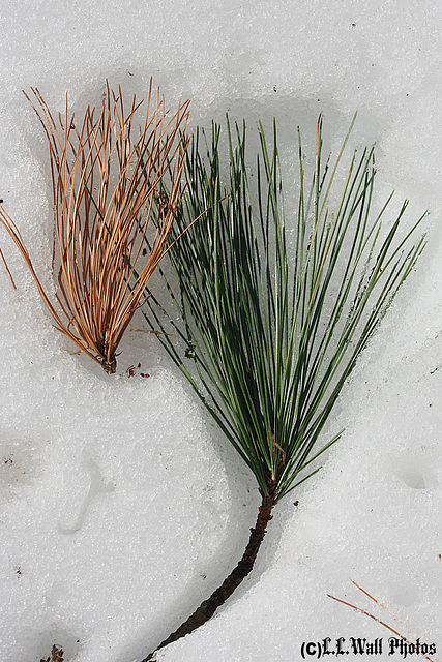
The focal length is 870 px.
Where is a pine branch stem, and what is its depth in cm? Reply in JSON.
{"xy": [231, 578], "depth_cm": 24.6}
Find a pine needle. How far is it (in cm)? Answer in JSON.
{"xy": [278, 297], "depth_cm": 23.6}
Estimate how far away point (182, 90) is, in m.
0.26
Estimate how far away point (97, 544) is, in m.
0.25
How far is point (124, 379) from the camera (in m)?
0.25
